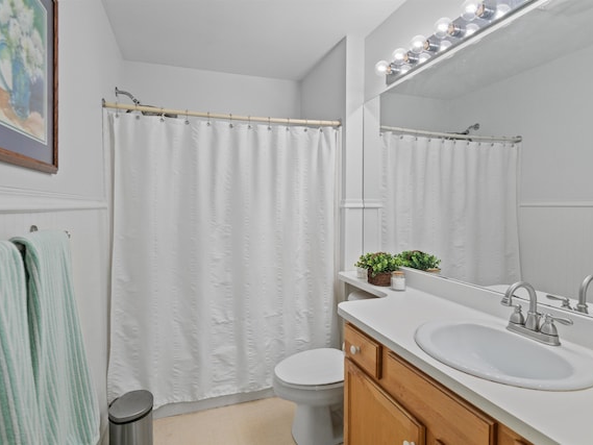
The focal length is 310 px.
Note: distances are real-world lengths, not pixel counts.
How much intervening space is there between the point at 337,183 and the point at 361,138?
0.35 m

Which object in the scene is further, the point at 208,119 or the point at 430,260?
the point at 208,119

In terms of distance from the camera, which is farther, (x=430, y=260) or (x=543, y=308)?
(x=430, y=260)

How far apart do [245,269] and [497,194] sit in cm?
146

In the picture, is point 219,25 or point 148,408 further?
point 219,25

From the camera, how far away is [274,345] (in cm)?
216

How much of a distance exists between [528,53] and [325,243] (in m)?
1.44

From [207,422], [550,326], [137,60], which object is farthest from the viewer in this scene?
[137,60]

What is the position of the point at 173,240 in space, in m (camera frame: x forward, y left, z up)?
(1.93, 0.77, -0.11)

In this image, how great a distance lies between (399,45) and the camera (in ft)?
6.18

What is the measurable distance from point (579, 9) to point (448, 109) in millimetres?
589

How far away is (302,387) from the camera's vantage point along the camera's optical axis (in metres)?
1.59

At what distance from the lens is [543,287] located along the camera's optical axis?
1.21 metres

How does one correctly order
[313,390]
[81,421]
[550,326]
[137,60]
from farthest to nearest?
[137,60] → [313,390] → [550,326] → [81,421]

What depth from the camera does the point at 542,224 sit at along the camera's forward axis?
1.22 meters

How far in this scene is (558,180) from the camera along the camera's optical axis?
117cm

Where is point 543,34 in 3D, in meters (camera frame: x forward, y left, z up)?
(1.19, -0.93, 0.70)

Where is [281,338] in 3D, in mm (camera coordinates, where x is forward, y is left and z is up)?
(2168, 102, -802)

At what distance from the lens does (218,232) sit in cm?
201

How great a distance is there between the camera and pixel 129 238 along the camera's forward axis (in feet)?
6.08

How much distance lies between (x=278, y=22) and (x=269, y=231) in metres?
1.33

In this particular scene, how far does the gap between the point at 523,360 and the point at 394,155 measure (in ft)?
4.14

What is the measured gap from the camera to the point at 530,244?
1.27m
